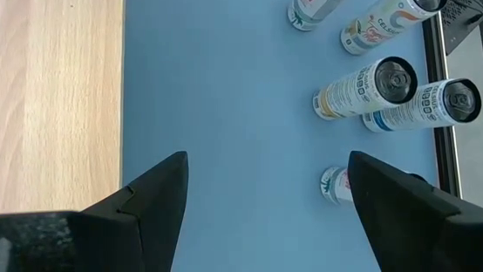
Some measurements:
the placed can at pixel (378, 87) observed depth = 12.0 inches.
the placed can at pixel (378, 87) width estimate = 2.0 inches.
